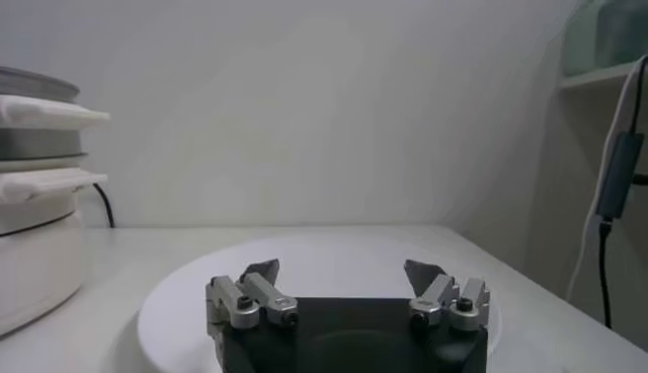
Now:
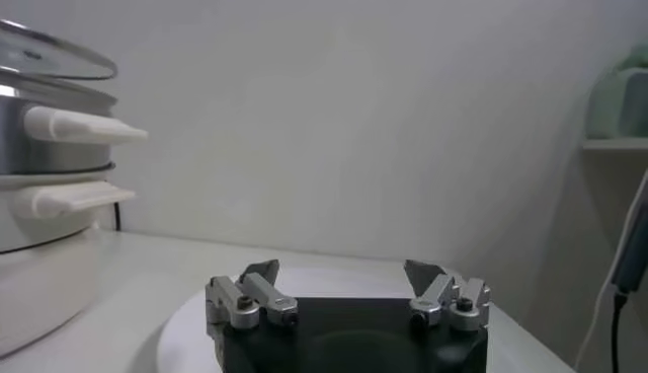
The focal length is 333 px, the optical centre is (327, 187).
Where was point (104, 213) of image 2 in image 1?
[95, 209]
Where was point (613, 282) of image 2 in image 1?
[596, 213]
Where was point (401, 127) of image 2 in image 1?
[376, 89]
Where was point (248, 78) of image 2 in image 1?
[217, 59]
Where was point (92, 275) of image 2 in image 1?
[80, 260]
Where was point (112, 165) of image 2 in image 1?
[85, 153]
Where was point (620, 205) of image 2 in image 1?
[605, 141]
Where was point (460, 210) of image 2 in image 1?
[445, 165]
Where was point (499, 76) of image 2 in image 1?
[469, 25]
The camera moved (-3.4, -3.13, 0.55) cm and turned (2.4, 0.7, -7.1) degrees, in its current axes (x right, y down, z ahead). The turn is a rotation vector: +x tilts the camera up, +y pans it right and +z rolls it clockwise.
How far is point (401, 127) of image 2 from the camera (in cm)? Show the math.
In image 1: (376, 89)
Lens distortion: small
Without the rotation = (376, 89) rotated by (-2.4, -0.7, 7.1) degrees = (382, 111)
Disparity in x = 382 - 401 = -19 px
Pixels from centre = 382 - 327 = 55 px
Depth = (focal length * move right - pixels from centre * move ahead) / disparity = (333 * (-3.4) - 55 * 0.55) / (-19) = (-1132.2 - 30.25) / (-19) = -1162.45 / (-19) = 61.2 cm
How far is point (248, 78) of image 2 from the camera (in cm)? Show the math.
In image 1: (217, 59)
Lens distortion: small
Without the rotation = (217, 59) rotated by (-2.4, -0.7, 7.1) degrees = (230, 62)
Disparity in x = 230 - 248 = -18 px
Pixels from centre = 230 - 327 = -97 px
Depth = (focal length * move right - pixels from centre * move ahead) / disparity = (333 * (-3.4) - (-97) * 0.55) / (-18) = (-1132.2 - (-53.35)) / (-18) = -1078.85 / (-18) = 59.9 cm
